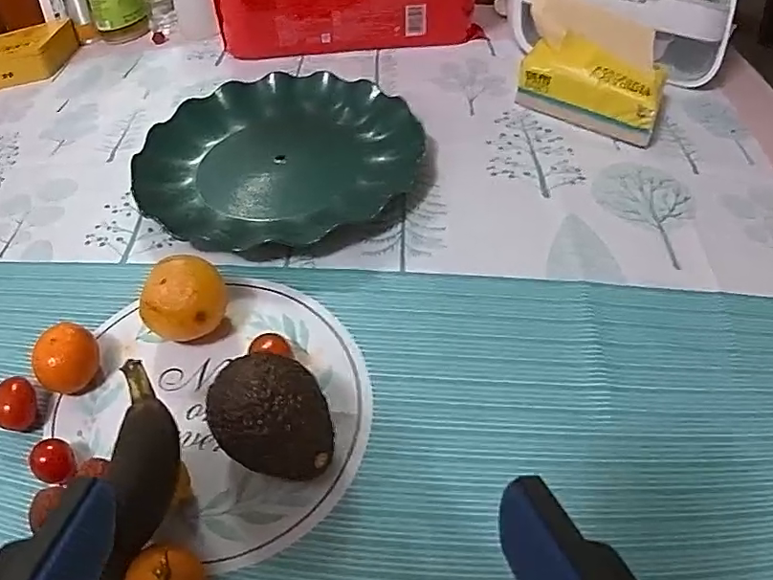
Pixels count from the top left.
Distance to the camera of the avocado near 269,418, compared with the yellow tissue pack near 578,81: closer.
Horizontal move in the image needed to bring the tomato near 14,401 to the avocado: right.
Since the avocado won't move, the yellow tissue pack must go to the left in the image to meet it.
the on-screen vertical direction for getting the tomato near 14,401 to the yellow tissue pack is up
In image terms, the vertical direction the avocado must move to reach the yellow tissue pack is up.
